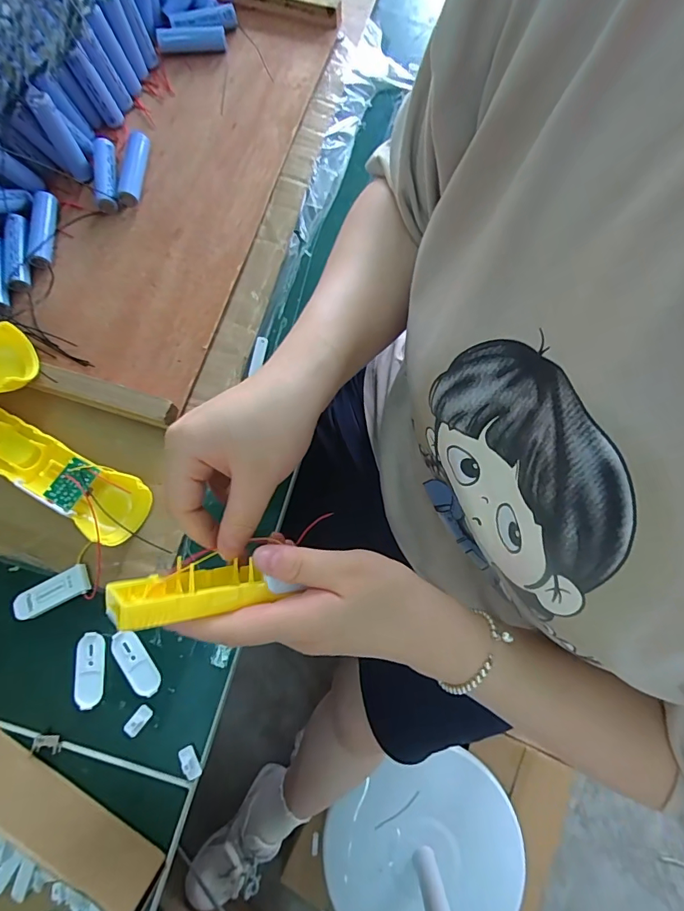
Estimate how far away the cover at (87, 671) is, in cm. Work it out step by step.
Edges: (91, 632), (87, 711)
True size ≈ 5.7 cm
Size in the image = √((91 − 87)² + (711 − 632)²) = 79 px
Focal length ≈ 450 px
Depth = focal length × true size ÷ size in the image = 450 × 5.7 ÷ 79 = 32.5 cm
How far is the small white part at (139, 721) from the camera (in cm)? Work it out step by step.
Edges: (150, 707), (126, 735)
True size ≈ 2.6 cm
Size in the image = √((150 − 126)² + (735 − 707)²) = 37 px
Depth = focal length × true size ÷ size in the image = 450 × 2.6 ÷ 37 = 31.6 cm
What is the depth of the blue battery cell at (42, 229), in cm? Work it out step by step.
Edges: (46, 191), (39, 266)
True size ≈ 6.6 cm
Size in the image = √((46 − 39)² + (266 − 191)²) = 75 px
Depth = focal length × true size ÷ size in the image = 450 × 6.6 ÷ 75 = 39.6 cm
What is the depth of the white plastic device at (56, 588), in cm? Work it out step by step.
Edges: (13, 613), (89, 575)
True size ≈ 6.2 cm
Size in the image = √((89 − 13)² + (613 − 575)²) = 85 px
Depth = focal length × true size ÷ size in the image = 450 × 6.2 ÷ 85 = 32.8 cm
